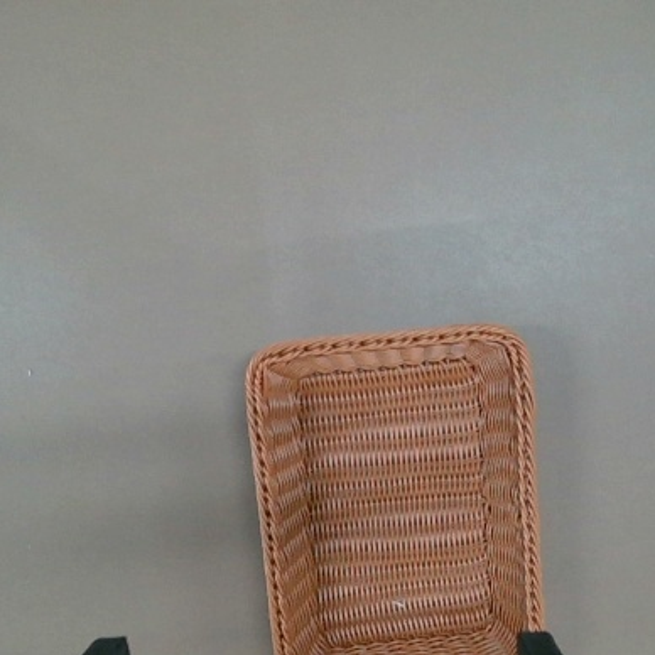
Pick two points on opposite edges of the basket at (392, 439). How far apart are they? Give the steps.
Actual size ≈ 24.2 cm
Edge pixels: (262, 531), (536, 506)
Apparent size = √((536 - 262)² + (531 - 506)²) = 275 px
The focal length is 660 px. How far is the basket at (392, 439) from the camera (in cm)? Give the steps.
Depth = focal length · actual size / apparent size = 660 · 24.2 / 275 = 58.1 cm
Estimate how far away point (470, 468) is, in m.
0.62
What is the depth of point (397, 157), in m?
0.59
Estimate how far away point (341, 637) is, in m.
0.65
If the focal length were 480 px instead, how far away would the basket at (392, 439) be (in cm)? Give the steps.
Depth = focal length · actual size / apparent size = 480 · 24.2 / 275 = 42.2 cm
